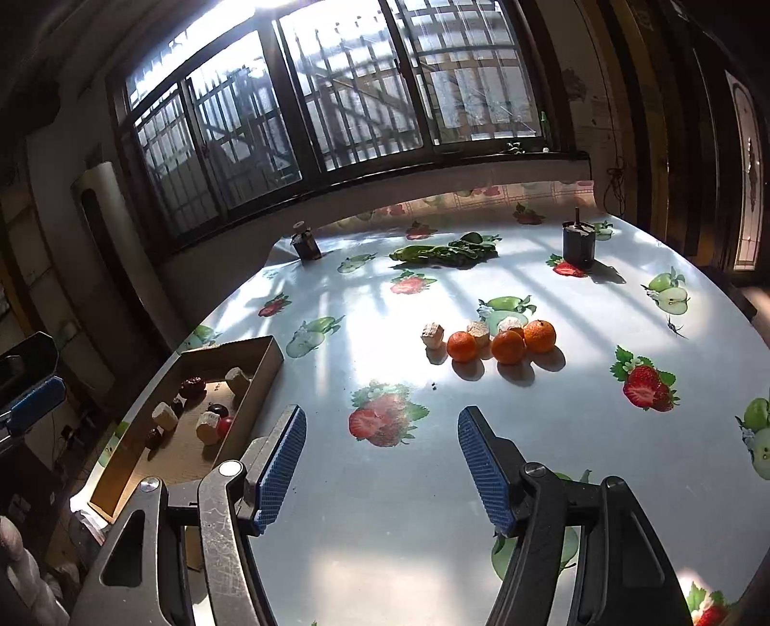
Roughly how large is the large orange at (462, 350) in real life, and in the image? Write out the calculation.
Real size ≈ 3.1 cm
Endpoints: (462, 331), (462, 362)
Size in the image = 362 - 331 = 31 px
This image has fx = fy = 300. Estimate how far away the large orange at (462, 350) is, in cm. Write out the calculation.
Distance from the camera = focal length · real size / size in the image = 300 · 3.1 / 31 = 30.0 cm
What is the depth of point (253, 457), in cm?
8.0
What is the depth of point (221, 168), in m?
1.39
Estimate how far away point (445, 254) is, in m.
0.49
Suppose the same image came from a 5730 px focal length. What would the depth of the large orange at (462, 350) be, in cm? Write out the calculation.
Distance from the camera = focal length · real size / size in the image = 5730 · 3.1 / 31 = 573.0 cm
